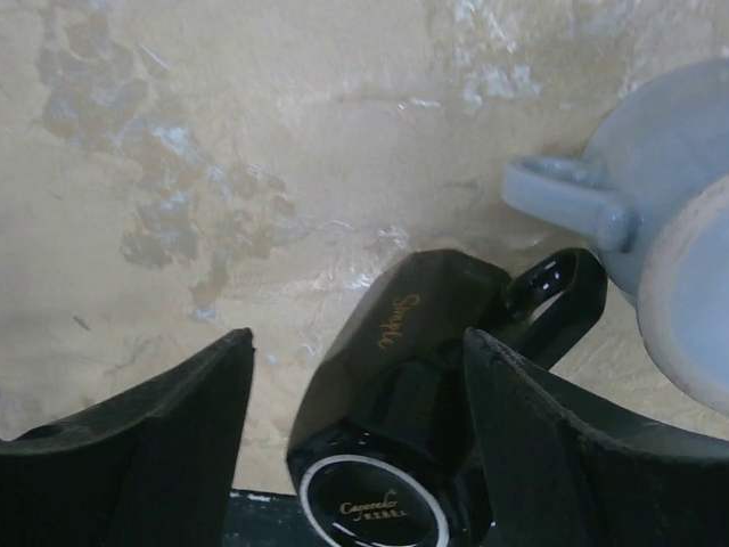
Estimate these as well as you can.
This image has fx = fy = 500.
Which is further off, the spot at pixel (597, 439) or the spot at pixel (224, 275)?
spot at pixel (224, 275)
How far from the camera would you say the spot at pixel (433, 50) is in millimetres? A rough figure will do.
194
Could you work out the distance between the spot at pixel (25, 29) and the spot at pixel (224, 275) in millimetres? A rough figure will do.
165
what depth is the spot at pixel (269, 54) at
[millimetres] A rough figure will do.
217
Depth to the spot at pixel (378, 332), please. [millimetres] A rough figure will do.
171
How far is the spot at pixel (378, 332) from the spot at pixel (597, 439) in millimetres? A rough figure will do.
106
